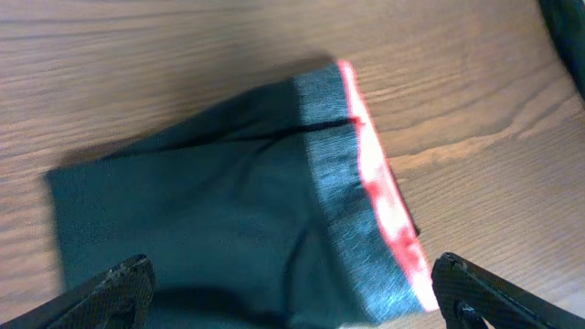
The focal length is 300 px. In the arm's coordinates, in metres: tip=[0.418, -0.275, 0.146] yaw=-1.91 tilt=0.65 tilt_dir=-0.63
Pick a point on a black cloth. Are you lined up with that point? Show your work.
Black cloth: at (230, 196)
Going straight down, the gripper lands at: (255, 237)
Error right in the picture ~ -0.020 m
Error up in the picture ~ 0.029 m
Picture right, in the arm's axes = (cos(yaw), sin(yaw)) = (cos(-1.91), sin(-1.91)) = (-0.333, -0.943)
Picture up, in the arm's axes = (-sin(yaw), cos(yaw)) = (0.943, -0.333)
Move = error right * picture right + error up * picture up = -0.020 * (-0.333, -0.943) + 0.029 * (0.943, -0.333) = (0.034, 0.009) m
Target = tip + move = (0.418, -0.275) + (0.034, 0.009) = (0.452, -0.266) m
Distance to move = sqrt(0.034**2 + 0.009**2) = 0.035 m
Lined up (within 0.02 m)? 0.035 >= 0.02, so no
